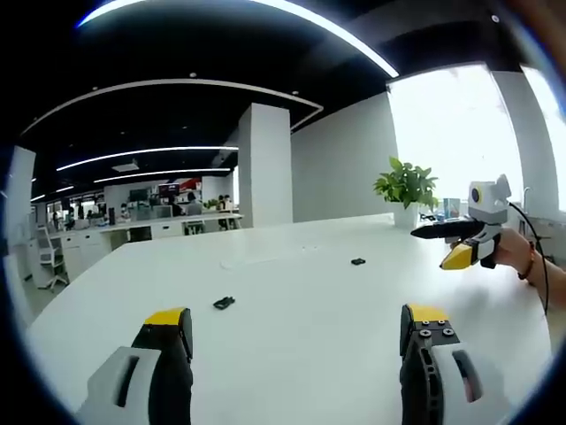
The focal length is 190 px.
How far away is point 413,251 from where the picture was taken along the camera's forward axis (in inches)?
17.10

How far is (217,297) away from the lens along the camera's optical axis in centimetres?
26.5

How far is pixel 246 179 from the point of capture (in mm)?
2743

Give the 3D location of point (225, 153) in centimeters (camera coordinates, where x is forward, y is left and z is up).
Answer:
(495.7, 191.3, 201.2)

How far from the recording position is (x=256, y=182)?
8.600 feet

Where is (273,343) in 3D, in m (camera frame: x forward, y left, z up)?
(0.167, 0.019, -0.127)

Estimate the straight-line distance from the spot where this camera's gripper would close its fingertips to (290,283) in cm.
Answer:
20.5

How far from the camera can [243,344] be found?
163 millimetres

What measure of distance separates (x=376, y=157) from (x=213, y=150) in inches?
165.17

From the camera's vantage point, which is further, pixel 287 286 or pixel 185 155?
pixel 185 155

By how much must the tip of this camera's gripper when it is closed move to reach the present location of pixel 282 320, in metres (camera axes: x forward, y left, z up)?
(0.088, 0.009, -0.071)

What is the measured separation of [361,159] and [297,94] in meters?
1.44

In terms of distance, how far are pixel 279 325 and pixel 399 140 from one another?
2.63 m

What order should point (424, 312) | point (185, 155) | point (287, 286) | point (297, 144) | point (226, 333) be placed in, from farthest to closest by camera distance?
point (185, 155)
point (297, 144)
point (287, 286)
point (226, 333)
point (424, 312)

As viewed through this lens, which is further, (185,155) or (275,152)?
(185,155)

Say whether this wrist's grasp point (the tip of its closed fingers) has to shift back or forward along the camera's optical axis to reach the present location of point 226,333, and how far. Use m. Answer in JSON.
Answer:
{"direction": "forward", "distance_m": 0.057}

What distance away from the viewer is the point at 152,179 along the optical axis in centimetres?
442.4

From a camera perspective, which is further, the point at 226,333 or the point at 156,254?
the point at 156,254

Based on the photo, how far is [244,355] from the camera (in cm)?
14.7

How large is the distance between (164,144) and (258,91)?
2876 mm

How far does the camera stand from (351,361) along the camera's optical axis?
0.13m

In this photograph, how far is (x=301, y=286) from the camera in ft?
1.01

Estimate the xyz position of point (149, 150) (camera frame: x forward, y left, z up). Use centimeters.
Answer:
(343.9, 355.6, 180.2)

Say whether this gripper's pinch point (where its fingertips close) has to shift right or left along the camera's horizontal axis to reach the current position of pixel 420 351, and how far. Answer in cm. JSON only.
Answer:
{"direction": "right", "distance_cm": 5.8}

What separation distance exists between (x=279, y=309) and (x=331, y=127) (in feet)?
10.64

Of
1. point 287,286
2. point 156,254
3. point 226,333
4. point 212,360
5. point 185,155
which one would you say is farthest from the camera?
point 185,155

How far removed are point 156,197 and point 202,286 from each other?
4.92 meters
